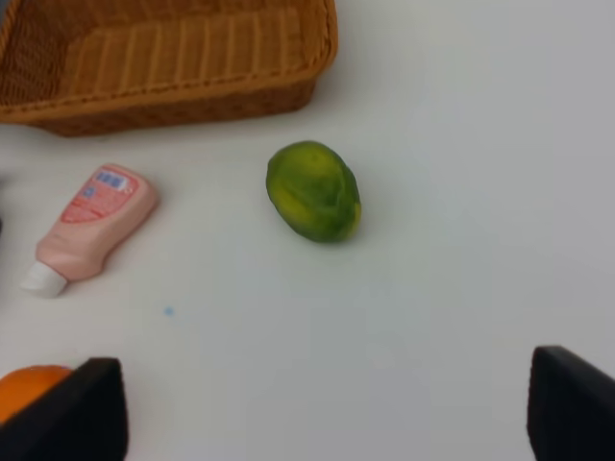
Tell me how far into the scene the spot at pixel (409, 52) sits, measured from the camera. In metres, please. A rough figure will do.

Approximately 0.52 m.

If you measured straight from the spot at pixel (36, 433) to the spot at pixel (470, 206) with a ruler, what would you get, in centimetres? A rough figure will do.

Best guess: 37 cm.

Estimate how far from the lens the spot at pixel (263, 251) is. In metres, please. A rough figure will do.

The depth is 0.43 m.

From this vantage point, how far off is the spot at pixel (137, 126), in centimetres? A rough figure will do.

Approximately 51 cm.

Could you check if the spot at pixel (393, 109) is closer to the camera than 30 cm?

no

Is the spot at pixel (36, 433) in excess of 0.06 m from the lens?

yes

